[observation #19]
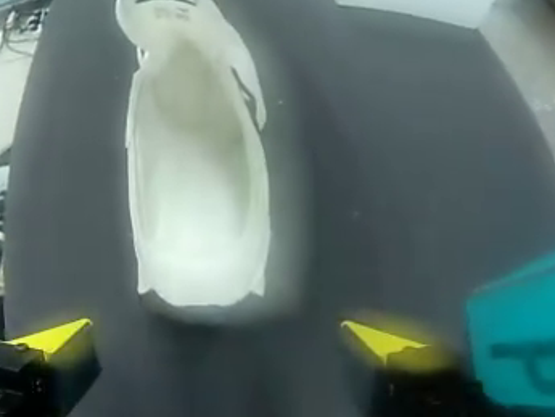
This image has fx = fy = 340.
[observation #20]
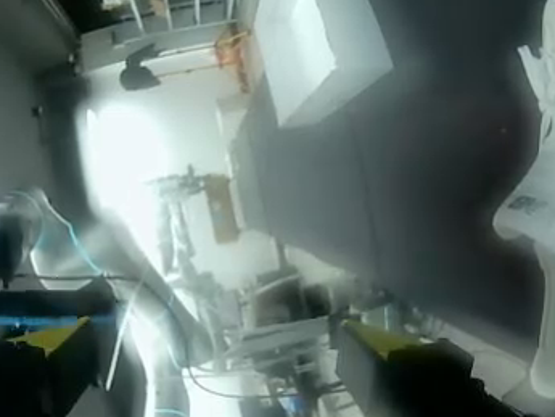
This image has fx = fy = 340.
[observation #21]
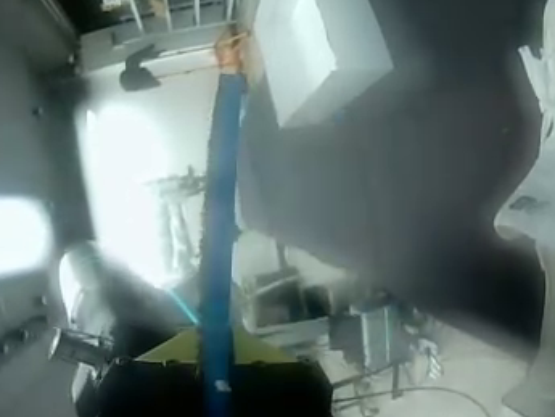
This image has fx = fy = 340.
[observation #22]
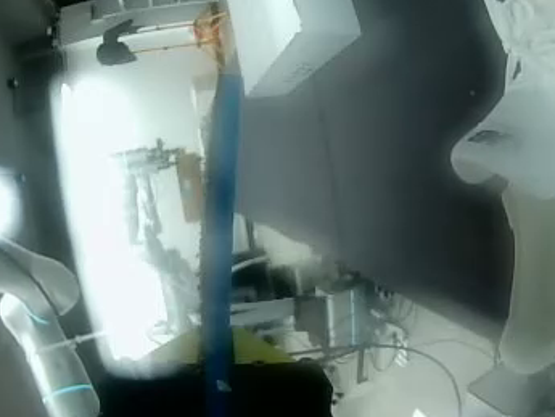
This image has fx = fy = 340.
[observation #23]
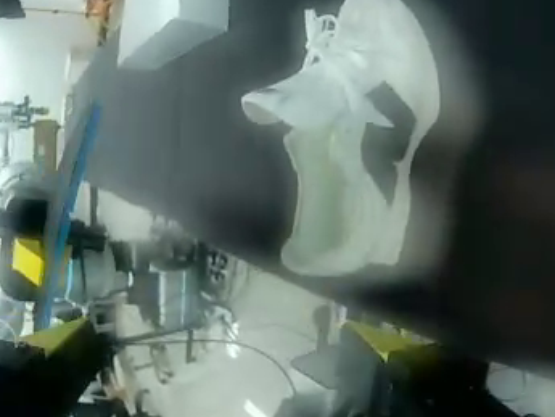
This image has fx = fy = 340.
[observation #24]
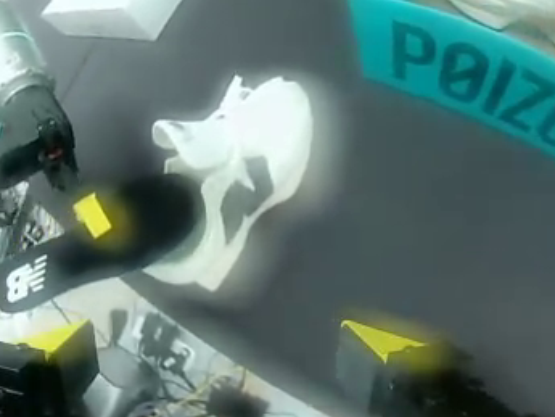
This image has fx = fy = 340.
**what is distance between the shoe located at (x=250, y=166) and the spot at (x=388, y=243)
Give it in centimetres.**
18.1

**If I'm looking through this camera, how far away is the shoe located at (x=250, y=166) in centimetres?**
37.0

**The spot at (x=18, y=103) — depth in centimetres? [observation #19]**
106.8

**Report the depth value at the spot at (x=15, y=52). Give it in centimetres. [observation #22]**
325.9

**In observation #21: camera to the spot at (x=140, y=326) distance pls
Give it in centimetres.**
25.9

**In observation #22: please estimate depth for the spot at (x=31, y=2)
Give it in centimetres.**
307.6

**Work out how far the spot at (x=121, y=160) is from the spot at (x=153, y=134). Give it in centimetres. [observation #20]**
58.8

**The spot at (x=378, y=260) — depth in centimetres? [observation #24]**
37.8

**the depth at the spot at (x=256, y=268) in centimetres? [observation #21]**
504.6

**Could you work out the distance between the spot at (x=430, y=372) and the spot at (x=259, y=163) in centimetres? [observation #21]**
159.4

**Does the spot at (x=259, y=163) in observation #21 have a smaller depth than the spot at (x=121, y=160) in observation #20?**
Yes.

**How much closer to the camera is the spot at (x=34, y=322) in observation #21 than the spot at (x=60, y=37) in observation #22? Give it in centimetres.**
83.7

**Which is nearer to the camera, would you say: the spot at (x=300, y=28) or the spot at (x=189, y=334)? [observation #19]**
spot at (x=189, y=334)

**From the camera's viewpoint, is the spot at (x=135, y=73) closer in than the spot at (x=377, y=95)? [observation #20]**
No.

